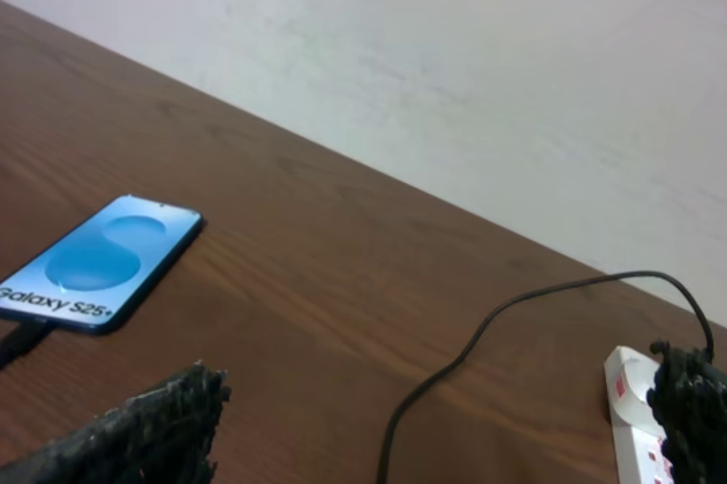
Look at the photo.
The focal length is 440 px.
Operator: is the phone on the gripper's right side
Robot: no
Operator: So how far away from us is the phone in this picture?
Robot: ~28.8 cm
